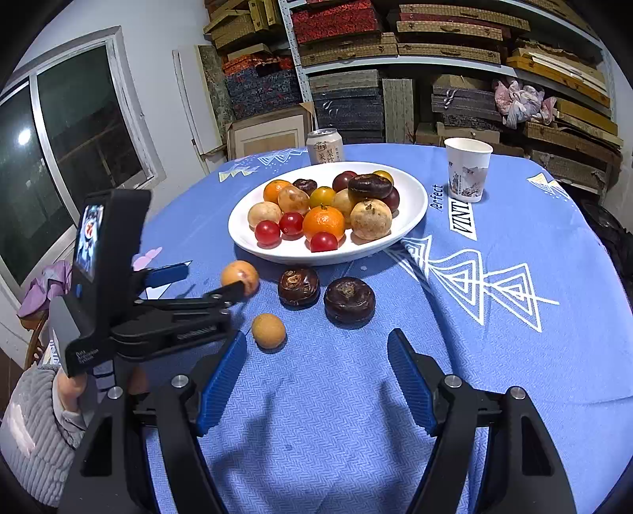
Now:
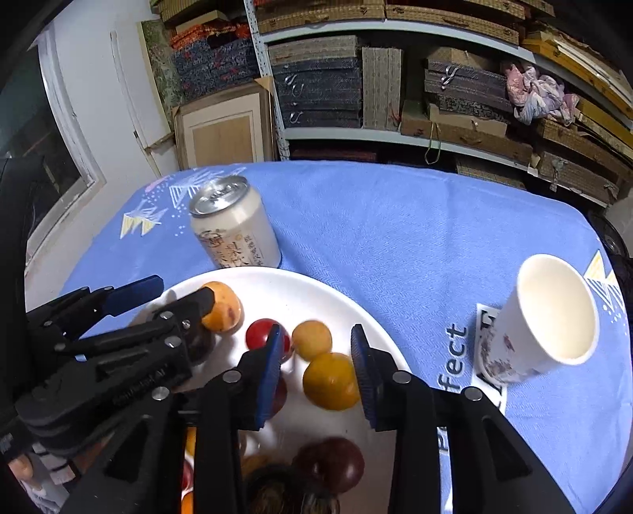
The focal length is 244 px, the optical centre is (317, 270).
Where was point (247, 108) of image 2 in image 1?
[293, 127]
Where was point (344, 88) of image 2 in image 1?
[370, 112]
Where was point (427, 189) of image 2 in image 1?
[422, 150]
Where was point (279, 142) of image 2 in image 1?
hidden
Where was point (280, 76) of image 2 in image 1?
[319, 102]
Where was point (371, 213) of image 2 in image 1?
[391, 157]
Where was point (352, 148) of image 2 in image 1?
hidden
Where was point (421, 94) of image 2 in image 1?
[432, 116]
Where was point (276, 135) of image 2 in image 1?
hidden
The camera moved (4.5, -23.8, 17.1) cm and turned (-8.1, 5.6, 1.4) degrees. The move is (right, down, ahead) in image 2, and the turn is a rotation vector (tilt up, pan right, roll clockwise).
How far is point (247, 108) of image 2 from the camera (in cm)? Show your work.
In image 1: (293, 127)
Lens distortion: too large to triangulate
Depth by eye ≈ 90.4 cm
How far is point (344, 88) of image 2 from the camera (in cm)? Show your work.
In image 1: (370, 112)
Lens distortion: too large to triangulate
Depth by eye ≈ 82.7 cm
